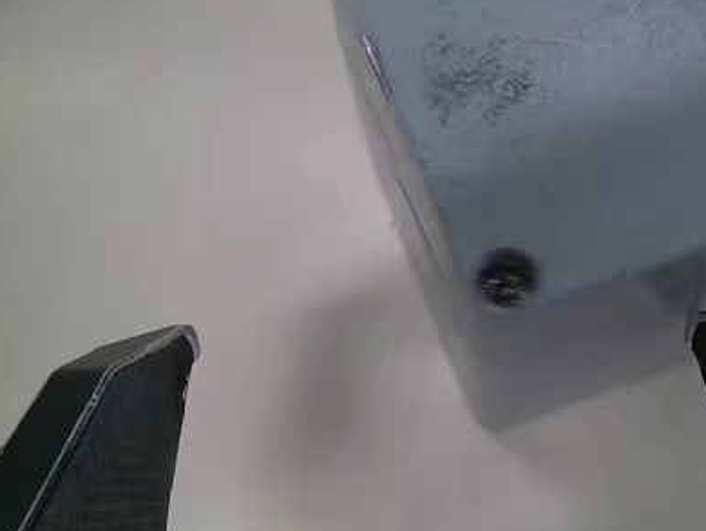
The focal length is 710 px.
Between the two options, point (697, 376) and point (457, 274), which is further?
point (697, 376)

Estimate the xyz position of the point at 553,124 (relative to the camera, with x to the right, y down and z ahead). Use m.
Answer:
(0.026, -0.018, 0.092)

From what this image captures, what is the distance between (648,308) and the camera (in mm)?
94

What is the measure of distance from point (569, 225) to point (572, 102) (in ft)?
0.060

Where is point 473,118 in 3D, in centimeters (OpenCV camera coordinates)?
(1.6, -1.9, 9.4)

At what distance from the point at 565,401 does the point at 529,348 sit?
0.037 metres

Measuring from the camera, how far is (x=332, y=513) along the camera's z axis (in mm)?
134

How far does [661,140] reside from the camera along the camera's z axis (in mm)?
88

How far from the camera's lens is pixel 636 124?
0.090m

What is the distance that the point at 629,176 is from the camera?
0.087 m

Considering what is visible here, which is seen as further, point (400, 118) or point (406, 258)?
point (406, 258)

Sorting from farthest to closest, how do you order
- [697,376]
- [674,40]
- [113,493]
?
[697,376] → [674,40] → [113,493]

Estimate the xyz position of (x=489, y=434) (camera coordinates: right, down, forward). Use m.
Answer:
(0.026, 0.032, 0.134)

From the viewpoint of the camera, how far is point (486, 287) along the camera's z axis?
0.276 ft

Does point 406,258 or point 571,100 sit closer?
point 571,100

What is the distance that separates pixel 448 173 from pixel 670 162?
0.027 metres

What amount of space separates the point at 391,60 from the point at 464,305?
3.6 centimetres

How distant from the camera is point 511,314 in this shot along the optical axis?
0.083 m

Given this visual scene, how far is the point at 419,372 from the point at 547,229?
64mm

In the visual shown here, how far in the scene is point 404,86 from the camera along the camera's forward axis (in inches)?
3.88

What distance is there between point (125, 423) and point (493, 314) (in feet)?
0.140

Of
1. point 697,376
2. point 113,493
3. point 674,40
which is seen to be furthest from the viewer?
point 697,376

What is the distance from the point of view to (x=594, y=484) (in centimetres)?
12.3
